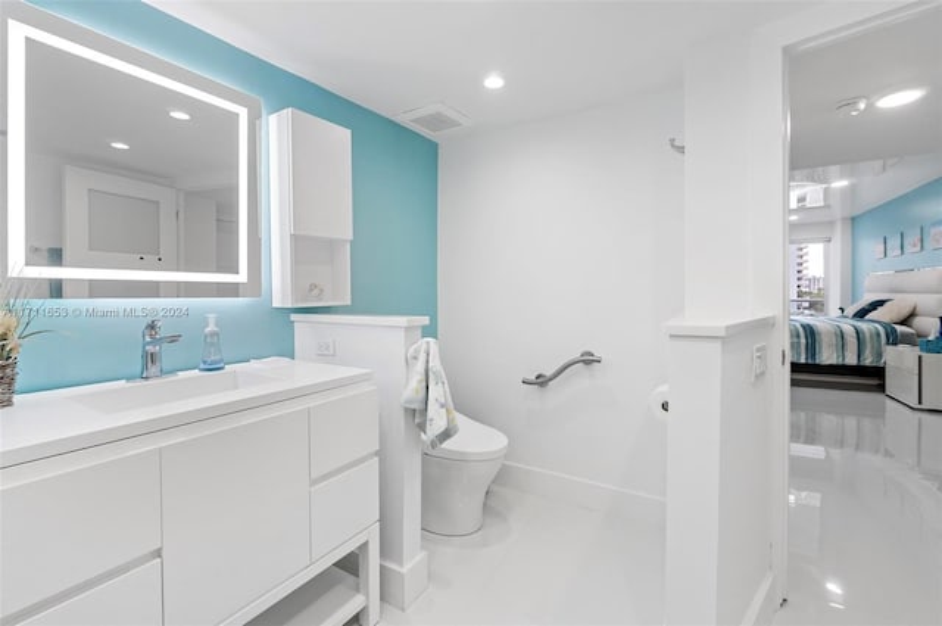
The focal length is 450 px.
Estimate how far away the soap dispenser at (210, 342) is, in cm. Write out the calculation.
Opposite edges: (211, 314), (211, 371)
Physical span ≈ 22.6 cm
Span in pixels = 371 − 314 = 57 px
Distance = focal length × physical span ÷ span in pixels = 450 × 22.6 ÷ 57 = 178.4 cm
